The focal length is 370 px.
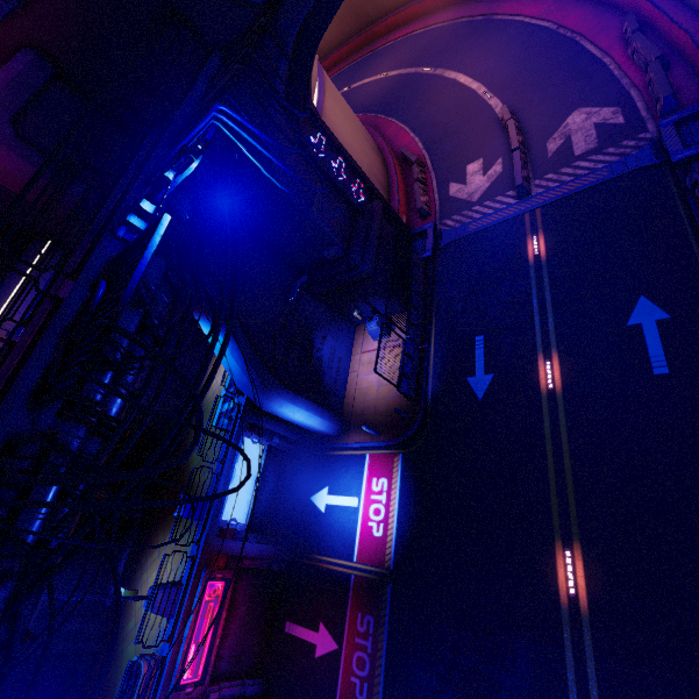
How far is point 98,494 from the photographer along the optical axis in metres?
16.4

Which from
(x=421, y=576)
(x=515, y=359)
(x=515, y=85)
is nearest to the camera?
(x=421, y=576)

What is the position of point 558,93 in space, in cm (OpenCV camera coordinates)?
(1095, -1342, 1975)

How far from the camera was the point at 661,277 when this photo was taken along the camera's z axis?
12696 mm

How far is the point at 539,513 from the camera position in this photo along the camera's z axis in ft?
38.8

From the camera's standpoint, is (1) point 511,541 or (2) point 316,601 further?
(2) point 316,601

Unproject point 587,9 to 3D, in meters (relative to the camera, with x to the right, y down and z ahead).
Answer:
(13.31, -18.99, 21.10)

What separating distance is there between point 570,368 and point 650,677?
27.4ft

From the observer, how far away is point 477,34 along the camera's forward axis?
28020 millimetres

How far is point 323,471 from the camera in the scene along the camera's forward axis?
1817 centimetres

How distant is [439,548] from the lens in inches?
520

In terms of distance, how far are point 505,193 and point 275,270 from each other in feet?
40.0

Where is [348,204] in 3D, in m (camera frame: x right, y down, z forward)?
(-0.08, -6.83, 17.52)

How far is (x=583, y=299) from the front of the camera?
14010 mm

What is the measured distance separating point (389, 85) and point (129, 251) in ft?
120

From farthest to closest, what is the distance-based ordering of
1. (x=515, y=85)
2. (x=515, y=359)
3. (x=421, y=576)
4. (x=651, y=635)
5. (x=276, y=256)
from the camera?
1. (x=515, y=85)
2. (x=276, y=256)
3. (x=515, y=359)
4. (x=421, y=576)
5. (x=651, y=635)

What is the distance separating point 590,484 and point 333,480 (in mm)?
10394

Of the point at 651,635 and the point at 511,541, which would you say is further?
the point at 511,541

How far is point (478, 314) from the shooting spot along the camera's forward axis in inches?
655

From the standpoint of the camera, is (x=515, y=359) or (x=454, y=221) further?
(x=454, y=221)

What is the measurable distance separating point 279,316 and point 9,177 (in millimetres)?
9700

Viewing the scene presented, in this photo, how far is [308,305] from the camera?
1850 centimetres

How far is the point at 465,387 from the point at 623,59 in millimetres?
17460
